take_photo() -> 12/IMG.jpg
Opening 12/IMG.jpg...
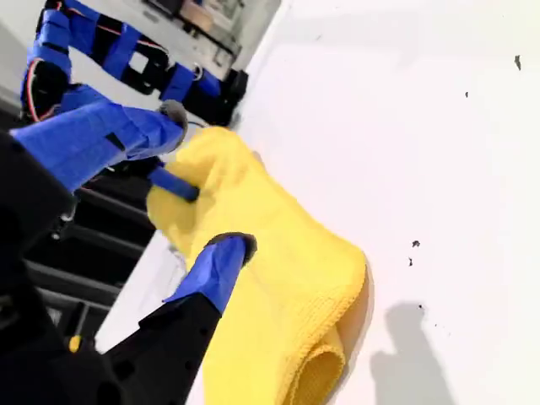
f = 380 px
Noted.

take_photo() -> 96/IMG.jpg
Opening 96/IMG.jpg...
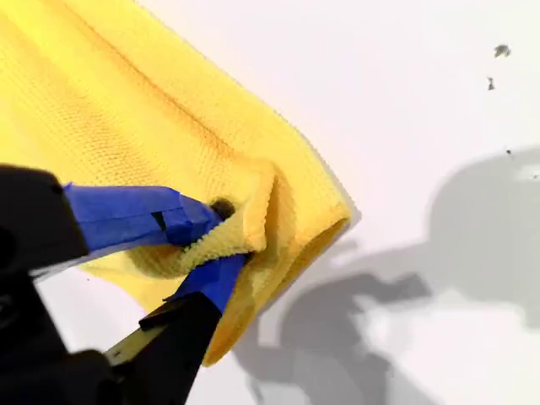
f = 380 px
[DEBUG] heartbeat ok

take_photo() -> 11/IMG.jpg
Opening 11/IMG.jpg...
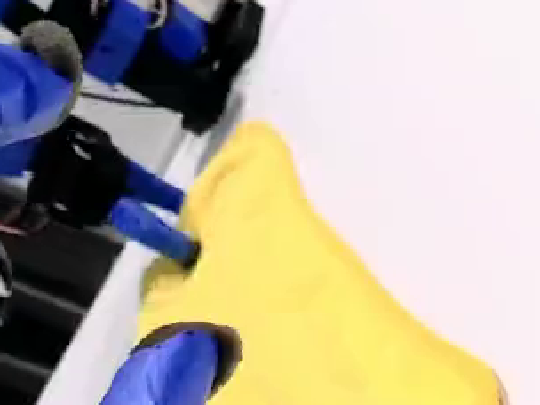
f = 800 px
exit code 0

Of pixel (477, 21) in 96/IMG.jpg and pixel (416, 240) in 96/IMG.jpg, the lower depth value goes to pixel (477, 21) in 96/IMG.jpg.
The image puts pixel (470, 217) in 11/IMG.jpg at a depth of 23.0 cm.
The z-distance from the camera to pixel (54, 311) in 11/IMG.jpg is 150.8 cm.
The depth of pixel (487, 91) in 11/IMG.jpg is 25.5 cm.
